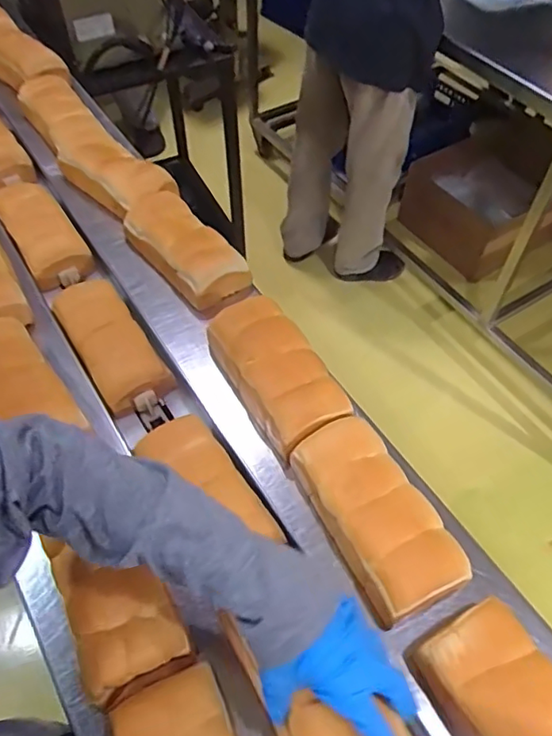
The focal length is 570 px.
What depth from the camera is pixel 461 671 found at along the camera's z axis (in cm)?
46.6

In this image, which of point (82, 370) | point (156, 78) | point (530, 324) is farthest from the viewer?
point (530, 324)

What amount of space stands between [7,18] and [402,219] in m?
1.55

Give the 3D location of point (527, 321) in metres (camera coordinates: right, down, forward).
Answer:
(0.856, -0.159, 1.954)

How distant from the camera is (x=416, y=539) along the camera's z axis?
0.52 m

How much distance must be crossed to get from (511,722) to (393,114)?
4.526 feet

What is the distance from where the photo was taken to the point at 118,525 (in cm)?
38.3

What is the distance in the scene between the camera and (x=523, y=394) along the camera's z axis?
1.82m

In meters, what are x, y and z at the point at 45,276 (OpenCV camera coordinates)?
(-0.319, -0.126, 0.795)

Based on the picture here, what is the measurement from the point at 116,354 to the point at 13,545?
377 millimetres

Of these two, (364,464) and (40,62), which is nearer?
(364,464)

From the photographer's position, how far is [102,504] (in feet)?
1.26

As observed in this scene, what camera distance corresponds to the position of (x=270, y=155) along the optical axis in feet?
7.82

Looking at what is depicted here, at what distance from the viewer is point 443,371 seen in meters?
1.94

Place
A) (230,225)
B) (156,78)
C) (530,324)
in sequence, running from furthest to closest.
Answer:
(530,324) → (230,225) → (156,78)

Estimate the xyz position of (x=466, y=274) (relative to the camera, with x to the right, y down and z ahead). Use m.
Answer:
(0.682, -0.334, 2.056)

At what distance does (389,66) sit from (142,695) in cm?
140.6

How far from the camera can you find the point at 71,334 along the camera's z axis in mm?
726

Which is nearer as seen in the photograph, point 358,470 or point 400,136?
point 358,470

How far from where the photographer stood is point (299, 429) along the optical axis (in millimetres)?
602

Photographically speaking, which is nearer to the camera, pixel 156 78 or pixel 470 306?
pixel 156 78

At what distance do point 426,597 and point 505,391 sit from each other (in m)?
1.48

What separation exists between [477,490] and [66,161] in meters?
1.33
